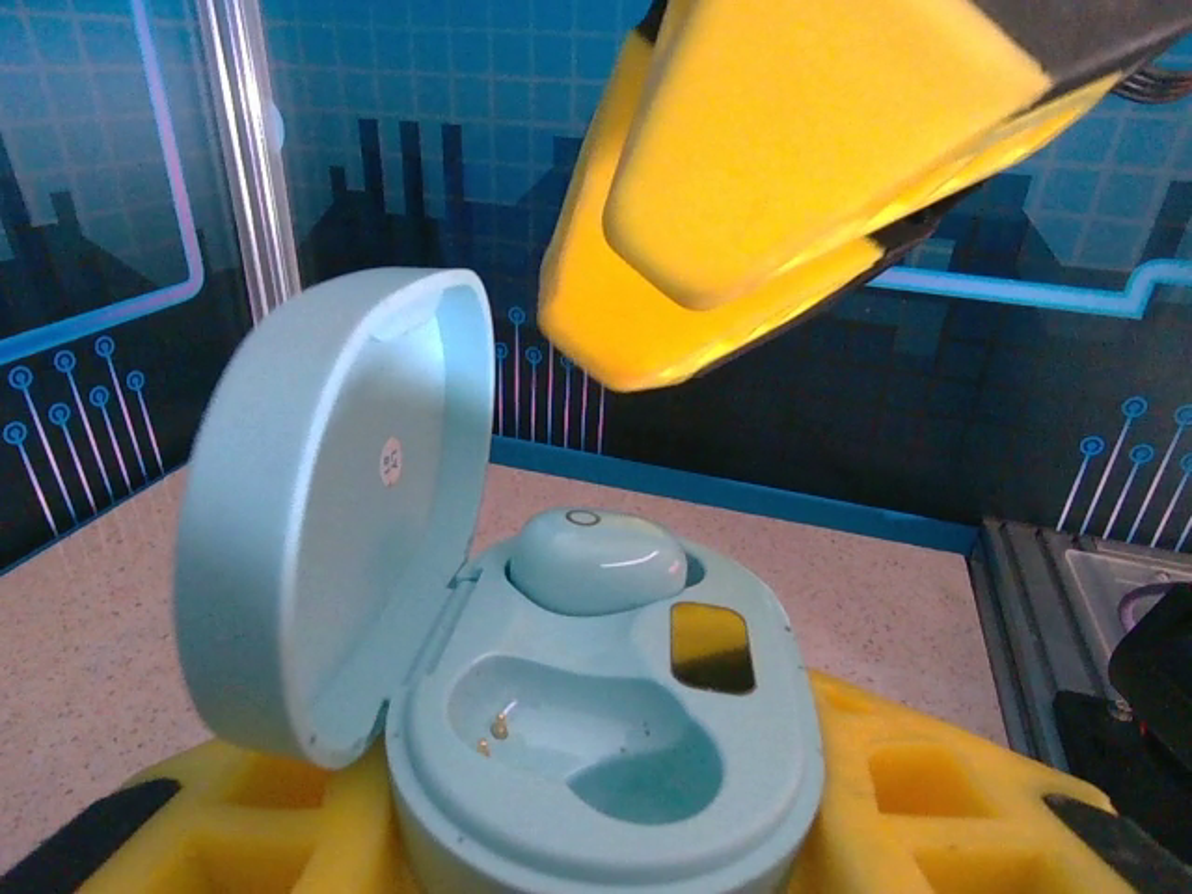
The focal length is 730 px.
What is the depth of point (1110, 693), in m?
0.466
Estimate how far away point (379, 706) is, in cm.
6.6
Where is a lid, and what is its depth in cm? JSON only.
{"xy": [341, 451], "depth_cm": 6.5}
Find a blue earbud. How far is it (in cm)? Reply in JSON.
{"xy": [578, 559], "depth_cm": 8.2}
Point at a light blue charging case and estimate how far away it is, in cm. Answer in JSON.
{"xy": [555, 764], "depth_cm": 6.6}
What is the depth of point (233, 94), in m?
0.661
